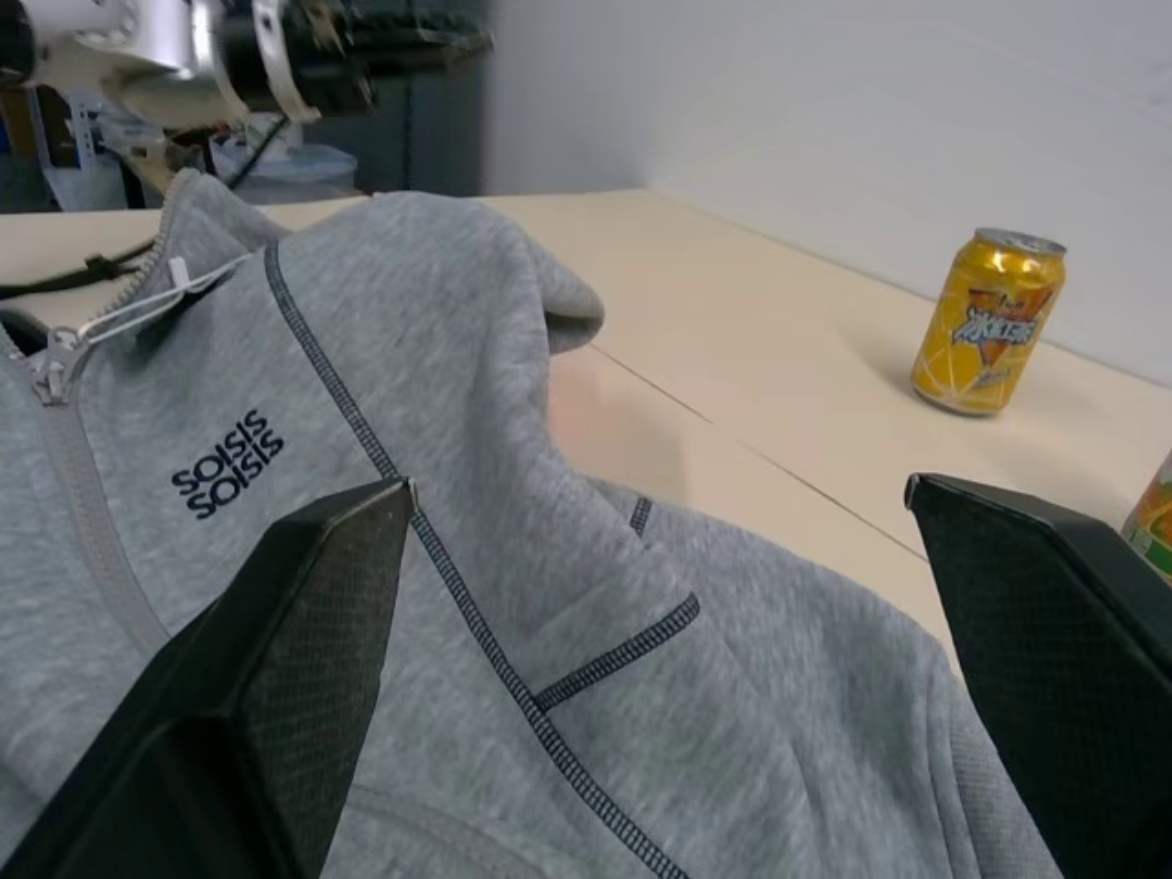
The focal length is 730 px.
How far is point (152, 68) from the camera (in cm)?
31.7
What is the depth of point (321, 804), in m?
0.070
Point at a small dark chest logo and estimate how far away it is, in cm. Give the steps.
Pixel: (238, 458)
Opposite edges: (187, 500), (272, 430)
Size in the image = sqrt((272 - 187)**2 + (500 - 430)**2) = 110 px
Real size ~ 3.6 cm
Depth = focal length * real size / size in the image = 730 * 3.6 / 110 = 23.9 cm
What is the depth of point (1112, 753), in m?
0.063
